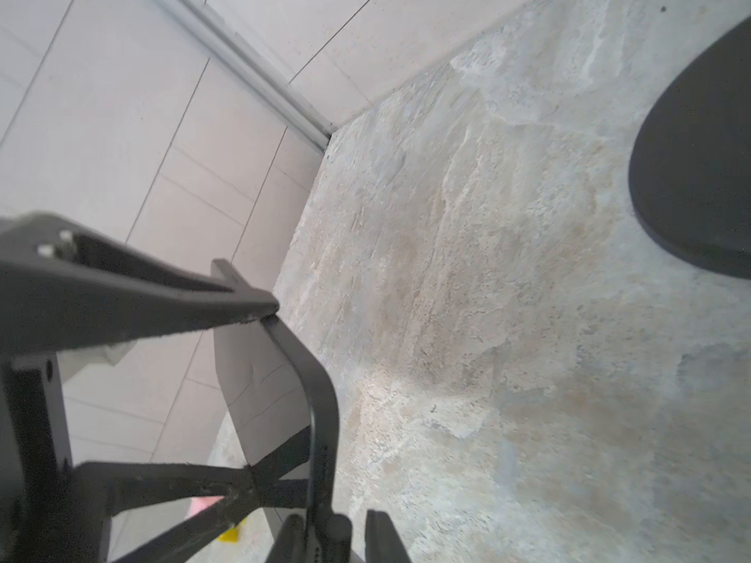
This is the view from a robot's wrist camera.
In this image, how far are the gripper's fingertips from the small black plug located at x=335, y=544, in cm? 1.3
